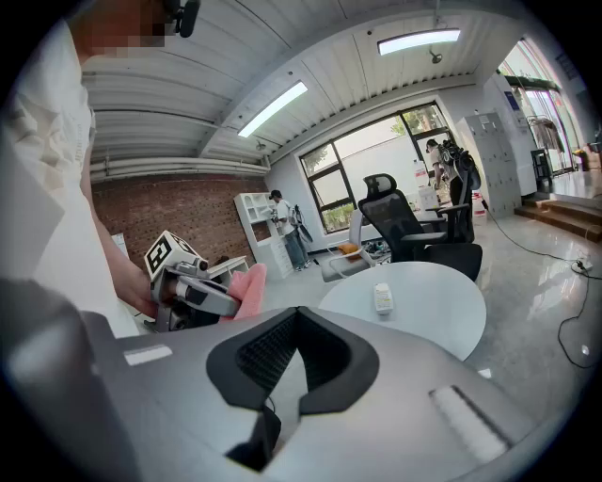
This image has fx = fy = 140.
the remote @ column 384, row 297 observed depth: 0.36 m
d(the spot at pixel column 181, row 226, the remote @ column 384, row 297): 2.62 m
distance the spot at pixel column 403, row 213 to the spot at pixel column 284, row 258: 2.23 m
